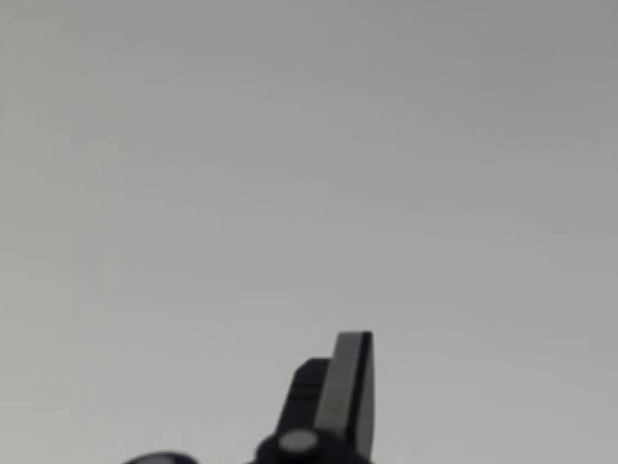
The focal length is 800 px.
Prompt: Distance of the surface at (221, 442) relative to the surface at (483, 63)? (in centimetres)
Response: 18.5

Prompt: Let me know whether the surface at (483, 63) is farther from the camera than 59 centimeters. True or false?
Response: false

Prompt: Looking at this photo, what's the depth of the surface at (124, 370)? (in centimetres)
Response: 34.1

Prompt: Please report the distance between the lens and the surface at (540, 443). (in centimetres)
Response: 30.4

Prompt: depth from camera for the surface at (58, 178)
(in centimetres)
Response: 33.8

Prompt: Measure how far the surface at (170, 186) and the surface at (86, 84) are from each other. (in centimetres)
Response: 5.1

